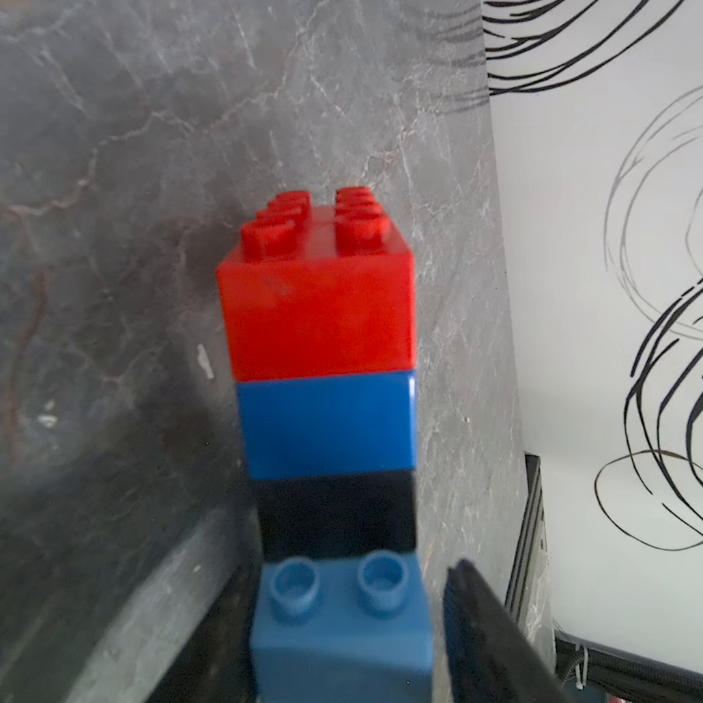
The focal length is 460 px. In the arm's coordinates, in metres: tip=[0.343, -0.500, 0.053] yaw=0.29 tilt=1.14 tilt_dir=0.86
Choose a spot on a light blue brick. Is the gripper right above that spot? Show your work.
Light blue brick: at (339, 629)
Going straight down, the gripper lands at: (212, 541)
Offset right in the picture ≈ -0.016 m (measured in the arm's xy plane; from this camera angle, the point appears right of the landing spot)
Offset up in the picture ≈ 0.000 m
Picture right, in the arm's axes = (cos(yaw), sin(yaw)) = (cos(0.29), sin(0.29)) = (0.958, 0.286)
Picture up, in the arm's axes = (-sin(yaw), cos(yaw)) = (-0.286, 0.958)
Move = offset right × picture right + offset up × picture up = -0.016 × (0.958, 0.286) + 0.000 × (-0.286, 0.958) = (-0.015, -0.005) m
New position = tip + move = (0.343, -0.500) + (-0.015, -0.005) = (0.328, -0.505) m
Distance to move = √((-0.015)² + (-0.005)²) = 0.016 m
Lined up (within 0.02 m)? 0.016 < 0.02, so yes
